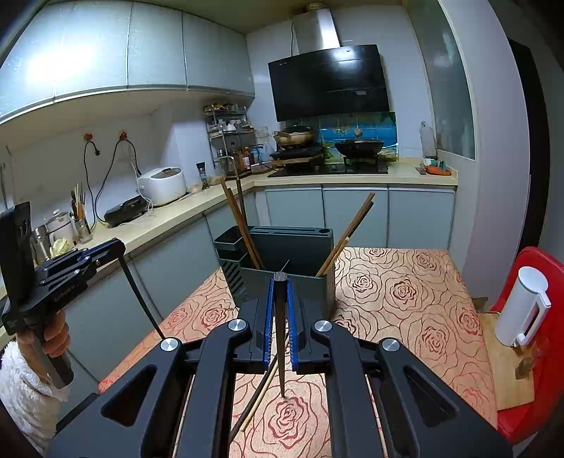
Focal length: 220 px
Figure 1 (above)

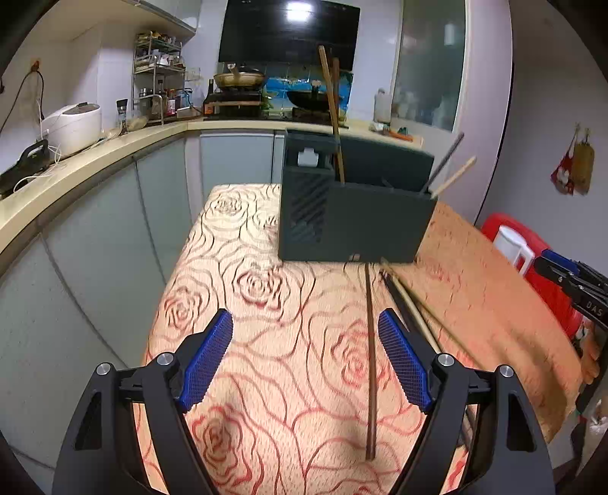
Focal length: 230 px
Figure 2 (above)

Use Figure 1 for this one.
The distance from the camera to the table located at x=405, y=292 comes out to 39.6 centimetres.
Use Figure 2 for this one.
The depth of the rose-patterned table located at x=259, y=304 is 25.0 centimetres.
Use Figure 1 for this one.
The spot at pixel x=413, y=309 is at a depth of 35.0 centimetres.
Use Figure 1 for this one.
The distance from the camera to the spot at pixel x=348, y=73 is 115.8 centimetres.
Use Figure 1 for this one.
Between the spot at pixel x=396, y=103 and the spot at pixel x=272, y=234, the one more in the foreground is the spot at pixel x=272, y=234.
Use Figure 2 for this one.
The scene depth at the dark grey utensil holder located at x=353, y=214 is 28.0 centimetres.
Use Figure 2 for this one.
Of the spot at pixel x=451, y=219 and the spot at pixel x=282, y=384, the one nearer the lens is the spot at pixel x=282, y=384.
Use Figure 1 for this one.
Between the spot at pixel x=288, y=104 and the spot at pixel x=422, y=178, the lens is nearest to the spot at pixel x=422, y=178.
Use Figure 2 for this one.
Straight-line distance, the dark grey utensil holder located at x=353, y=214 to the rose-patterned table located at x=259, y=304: 15.5 centimetres.
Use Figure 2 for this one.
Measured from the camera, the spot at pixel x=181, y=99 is 109.3 centimetres away.
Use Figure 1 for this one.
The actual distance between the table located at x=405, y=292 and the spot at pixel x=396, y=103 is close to 144.1 centimetres.
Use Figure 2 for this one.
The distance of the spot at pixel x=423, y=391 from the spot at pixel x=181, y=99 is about 165.7 centimetres.
